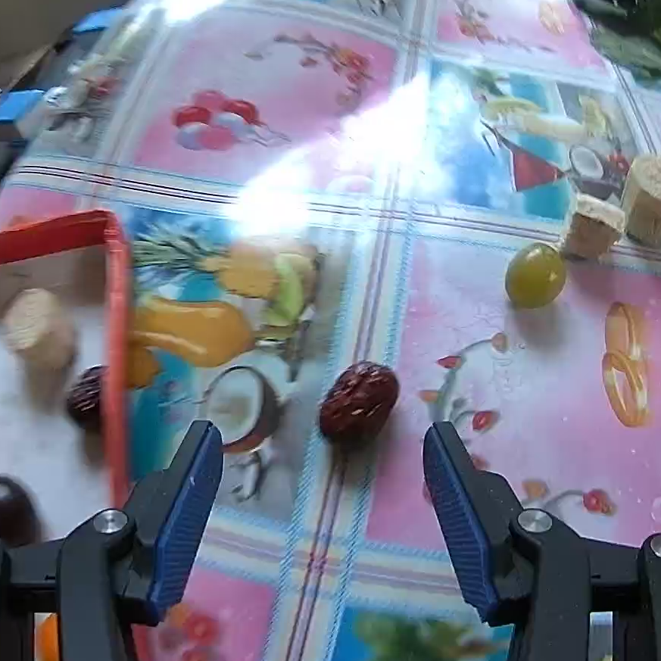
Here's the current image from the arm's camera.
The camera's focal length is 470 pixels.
### If you were moving the green fruit at pixel (536,274) instead, would you move it left or right, as the camera sees it, to put it dead centre?
left

### Would a small pan to the left move the green fruit at pixel (536,274) closer to the edge of the picture?
yes

